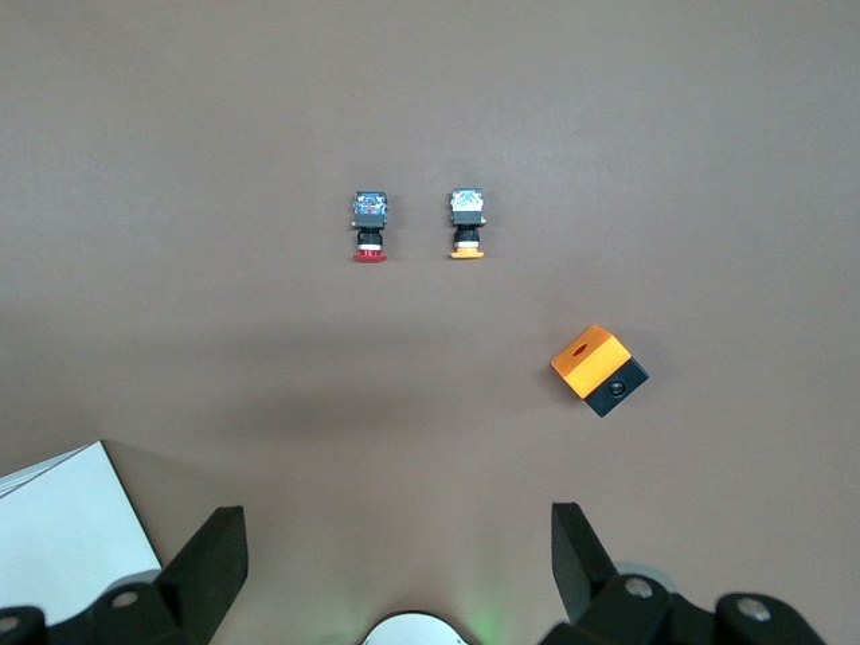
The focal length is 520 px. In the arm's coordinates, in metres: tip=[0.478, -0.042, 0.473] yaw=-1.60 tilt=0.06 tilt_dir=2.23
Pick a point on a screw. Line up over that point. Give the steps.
Screw: at (750, 608)
Spot straight below the gripper: (438, 313)
Offset right in the picture ≈ 0.072 m
Offset up in the picture ≈ 0.017 m, after correcting for the viewing angle (in raw pixels, the point is below the landing spot)
Picture right, in the arm's axes = (cos(yaw), sin(yaw)) = (cos(-1.60), sin(-1.60)) = (-0.029, -1.000)
Picture up, in the arm's axes = (-sin(yaw), cos(yaw)) = (1.000, -0.029)
Move = offset right * picture right + offset up * picture up = 0.072 * (-0.029, -1.000) + 0.017 * (1.000, -0.029) = (0.015, -0.072) m
Target = tip + move = (0.478, -0.042) + (0.015, -0.072) = (0.493, -0.114) m
Length of the move = sqrt(0.015^2 + (-0.072)^2) = 0.074 m
Lined up already (within 0.02 m)? 0.074 >= 0.02, so no
